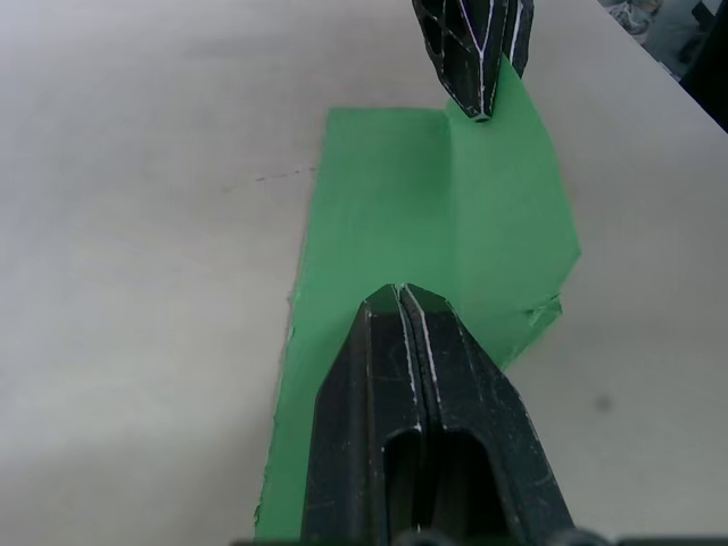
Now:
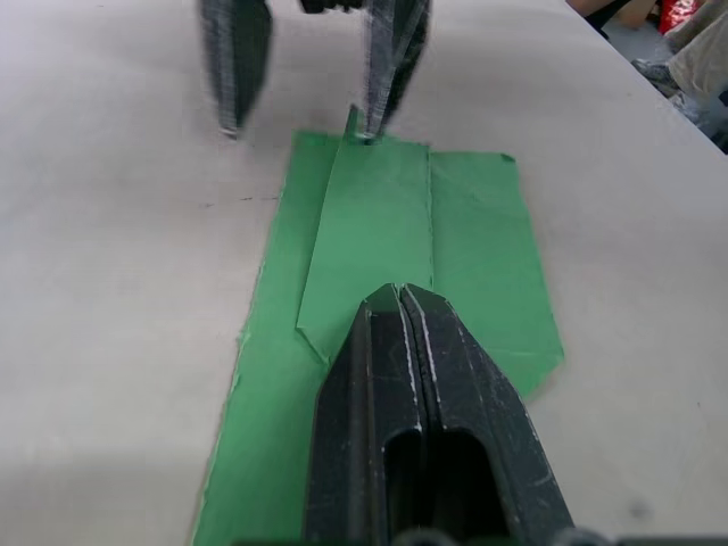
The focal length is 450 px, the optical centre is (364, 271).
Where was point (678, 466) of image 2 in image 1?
[650, 362]
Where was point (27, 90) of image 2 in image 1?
[45, 90]
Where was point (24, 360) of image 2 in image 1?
[116, 334]
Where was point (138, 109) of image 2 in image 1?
[152, 99]
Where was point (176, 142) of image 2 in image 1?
[195, 128]
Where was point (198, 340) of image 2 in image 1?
[255, 303]
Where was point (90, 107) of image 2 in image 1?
[107, 102]
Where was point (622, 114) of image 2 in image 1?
[596, 56]
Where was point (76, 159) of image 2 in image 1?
[109, 154]
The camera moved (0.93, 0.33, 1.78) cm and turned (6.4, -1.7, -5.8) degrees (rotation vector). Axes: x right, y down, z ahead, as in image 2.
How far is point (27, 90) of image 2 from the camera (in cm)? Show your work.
In image 1: (45, 90)
Lens distortion: small
With the camera's turn undone = (45, 90) rotated by (-6.4, 1.7, 5.8) degrees = (93, 121)
Disparity in x = 93 - 27 = 66 px
Pixels from centre = 93 - 364 = -271 px
Depth = (focal length · move right - pixels from centre · move ahead) / disparity = (450 · 0.93 - (-271) · 1.78) / 66 = (418.5 - (-482.38)) / 66 = 900.88 / 66 = 13.6 cm
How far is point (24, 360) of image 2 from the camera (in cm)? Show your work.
In image 1: (116, 334)
Lens distortion: small
With the camera's turn undone = (116, 334) rotated by (-6.4, 1.7, 5.8) degrees = (121, 360)
Disparity in x = 121 - 24 = 97 px
Pixels from centre = 121 - 364 = -243 px
Depth = (focal length · move right - pixels from centre · move ahead) / disparity = (450 · 0.93 - (-243) · 1.78) / 97 = (418.5 - (-432.54)) / 97 = 851.04 / 97 = 8.8 cm
